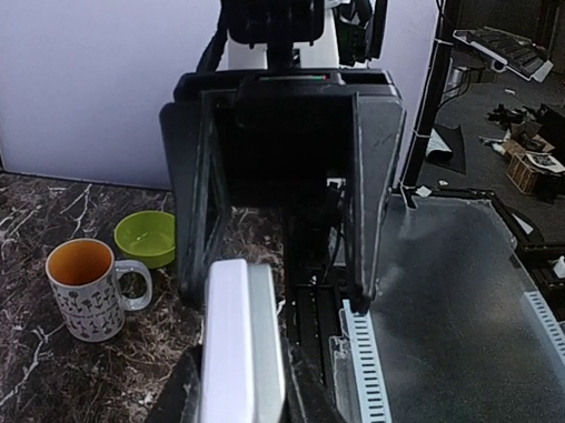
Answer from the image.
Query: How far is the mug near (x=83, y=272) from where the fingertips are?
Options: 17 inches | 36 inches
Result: 17 inches
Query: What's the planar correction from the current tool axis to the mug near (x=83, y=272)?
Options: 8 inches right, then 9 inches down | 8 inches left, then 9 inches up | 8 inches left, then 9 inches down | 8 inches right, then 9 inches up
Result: 8 inches left, then 9 inches down
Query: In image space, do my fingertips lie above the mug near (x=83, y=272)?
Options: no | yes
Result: no
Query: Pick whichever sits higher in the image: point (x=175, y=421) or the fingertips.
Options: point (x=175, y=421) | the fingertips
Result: the fingertips
